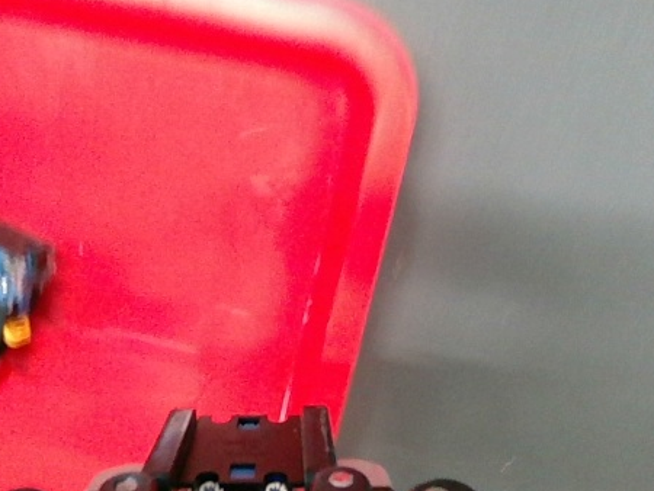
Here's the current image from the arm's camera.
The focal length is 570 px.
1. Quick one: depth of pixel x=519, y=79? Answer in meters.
0.228 m
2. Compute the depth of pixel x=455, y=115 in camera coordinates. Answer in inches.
9.2 in
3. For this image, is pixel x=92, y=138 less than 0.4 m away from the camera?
yes
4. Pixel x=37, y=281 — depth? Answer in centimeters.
25.2 cm
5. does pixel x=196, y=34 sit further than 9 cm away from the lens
yes
